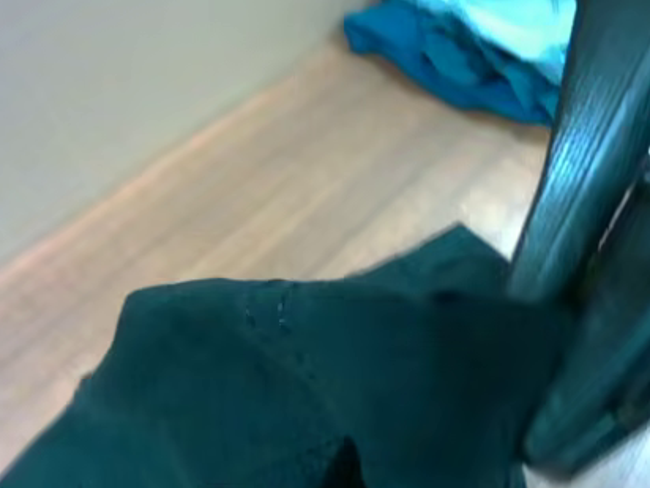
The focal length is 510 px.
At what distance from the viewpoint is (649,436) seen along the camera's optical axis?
32.7 centimetres

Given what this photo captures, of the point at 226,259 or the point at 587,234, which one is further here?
the point at 226,259

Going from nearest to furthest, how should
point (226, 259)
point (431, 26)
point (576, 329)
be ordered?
point (576, 329) < point (226, 259) < point (431, 26)

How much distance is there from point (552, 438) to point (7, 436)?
43.1 cm

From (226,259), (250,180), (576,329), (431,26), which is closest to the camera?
(576,329)

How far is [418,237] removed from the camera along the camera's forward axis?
18.04 inches

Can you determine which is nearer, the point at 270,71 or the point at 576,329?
the point at 576,329

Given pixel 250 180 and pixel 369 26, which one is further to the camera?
pixel 369 26

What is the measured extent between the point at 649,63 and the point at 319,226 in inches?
16.86

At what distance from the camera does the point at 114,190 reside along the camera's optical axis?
536 mm

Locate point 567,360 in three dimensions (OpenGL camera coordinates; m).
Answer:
(0.030, -0.014, -0.059)

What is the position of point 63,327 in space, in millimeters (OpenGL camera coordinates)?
(-209, -68, -443)

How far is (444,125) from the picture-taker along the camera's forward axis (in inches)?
21.60

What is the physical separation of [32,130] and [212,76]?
0.600 ft

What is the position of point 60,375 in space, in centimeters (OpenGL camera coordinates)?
(-20.0, -10.1, -41.7)

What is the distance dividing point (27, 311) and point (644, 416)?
19.30 inches

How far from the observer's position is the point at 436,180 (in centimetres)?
50.0

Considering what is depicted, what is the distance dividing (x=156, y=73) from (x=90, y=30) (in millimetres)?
73

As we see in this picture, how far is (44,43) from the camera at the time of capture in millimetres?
426

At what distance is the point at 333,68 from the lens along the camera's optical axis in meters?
0.632

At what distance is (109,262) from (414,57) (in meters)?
0.388

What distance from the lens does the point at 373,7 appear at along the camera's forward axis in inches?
25.65

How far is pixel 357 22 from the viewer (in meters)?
0.634
